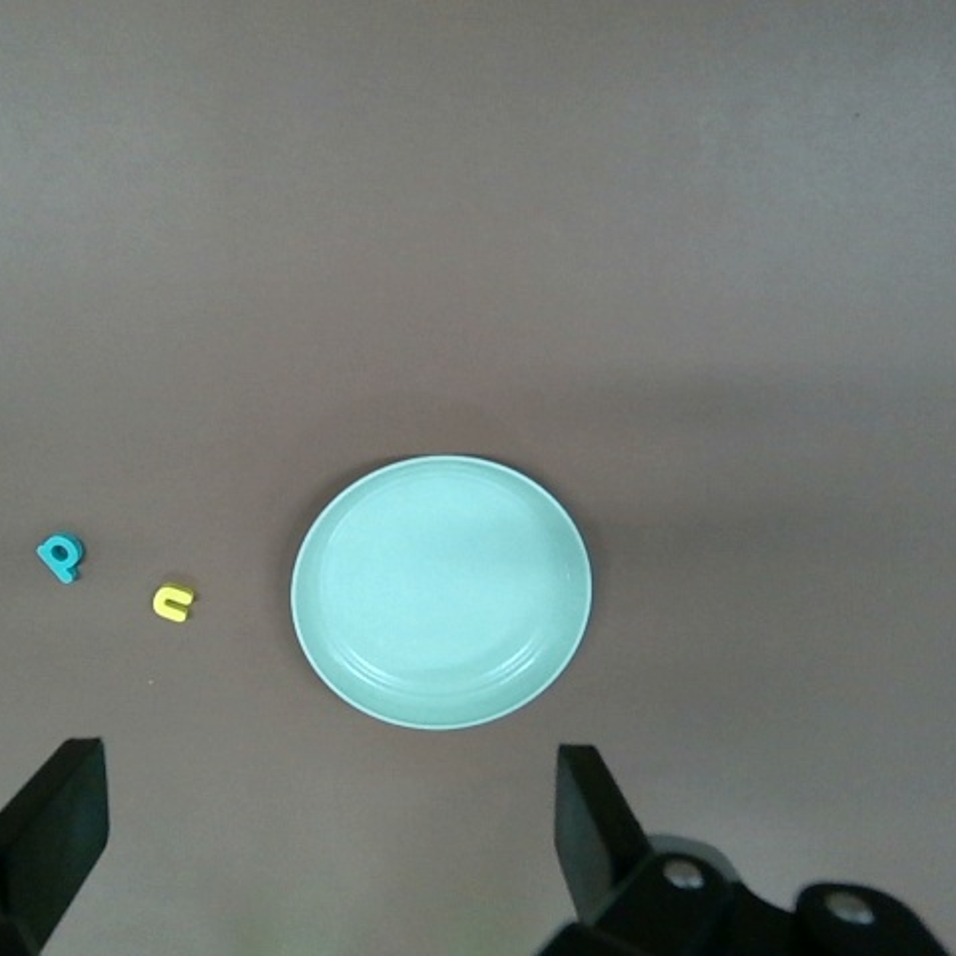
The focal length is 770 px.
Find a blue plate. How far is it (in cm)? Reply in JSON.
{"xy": [445, 572], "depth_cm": 52.6}
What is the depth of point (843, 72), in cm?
44.3
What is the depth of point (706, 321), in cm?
48.3
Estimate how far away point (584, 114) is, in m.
0.447
